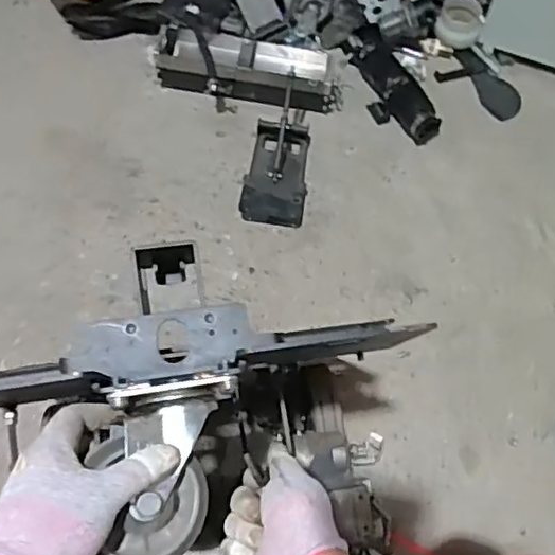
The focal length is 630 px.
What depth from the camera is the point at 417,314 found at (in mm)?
1047

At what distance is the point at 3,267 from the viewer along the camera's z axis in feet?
3.494

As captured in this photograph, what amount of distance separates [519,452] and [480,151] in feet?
1.944

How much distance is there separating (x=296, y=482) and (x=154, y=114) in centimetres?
94.2

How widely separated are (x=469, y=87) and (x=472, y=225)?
34.7 centimetres

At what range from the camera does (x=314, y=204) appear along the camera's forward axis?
1167mm

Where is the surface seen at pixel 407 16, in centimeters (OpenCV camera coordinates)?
(27.1, -53.7, 130.9)

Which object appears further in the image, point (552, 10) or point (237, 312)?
point (552, 10)

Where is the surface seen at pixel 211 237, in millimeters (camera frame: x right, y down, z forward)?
(-112, -67, 1112)

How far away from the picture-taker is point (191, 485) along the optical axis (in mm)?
463

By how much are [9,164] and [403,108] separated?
0.795 meters

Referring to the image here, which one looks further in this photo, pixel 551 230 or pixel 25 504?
pixel 551 230

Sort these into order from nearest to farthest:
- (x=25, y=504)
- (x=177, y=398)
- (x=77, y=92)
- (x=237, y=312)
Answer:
(x=25, y=504) → (x=177, y=398) → (x=237, y=312) → (x=77, y=92)

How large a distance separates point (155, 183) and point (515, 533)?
84.2 cm

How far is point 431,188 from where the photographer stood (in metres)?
1.178

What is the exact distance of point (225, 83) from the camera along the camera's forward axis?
1.195 m

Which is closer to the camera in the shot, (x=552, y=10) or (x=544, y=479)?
(x=544, y=479)

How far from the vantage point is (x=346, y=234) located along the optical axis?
113.9 cm

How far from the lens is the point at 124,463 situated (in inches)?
16.91

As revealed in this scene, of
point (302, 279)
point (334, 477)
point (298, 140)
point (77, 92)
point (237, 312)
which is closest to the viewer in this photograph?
point (237, 312)

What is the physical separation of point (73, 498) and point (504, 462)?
72.8 centimetres

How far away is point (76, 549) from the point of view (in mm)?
383

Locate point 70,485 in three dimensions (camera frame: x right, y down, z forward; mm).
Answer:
(-129, 132, 400)
